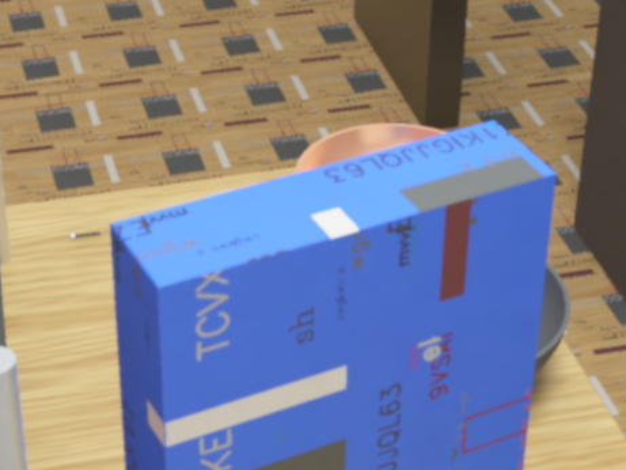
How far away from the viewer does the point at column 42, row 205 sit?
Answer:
Somewhere near 1.28 m.
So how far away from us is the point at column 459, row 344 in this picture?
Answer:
Looks like 0.82 m.
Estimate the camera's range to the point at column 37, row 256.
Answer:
1.23 m.
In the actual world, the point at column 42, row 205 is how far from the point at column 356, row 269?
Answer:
About 0.56 m apart.
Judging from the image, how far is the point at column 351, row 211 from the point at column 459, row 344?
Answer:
I get 0.10 m.
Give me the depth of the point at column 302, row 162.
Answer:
Somewhere near 1.26 m.
